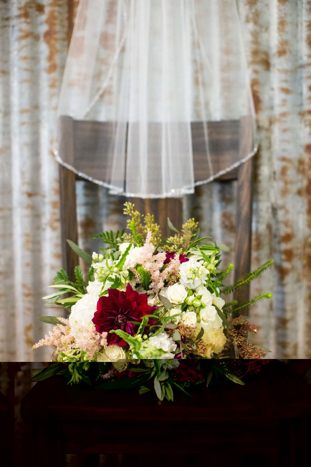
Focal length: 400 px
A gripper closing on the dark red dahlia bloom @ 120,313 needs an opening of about 99 mm.
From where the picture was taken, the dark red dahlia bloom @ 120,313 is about 642 mm away.
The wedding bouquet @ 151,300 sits 700 mm from the camera.
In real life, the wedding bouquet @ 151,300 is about 390 mm long.
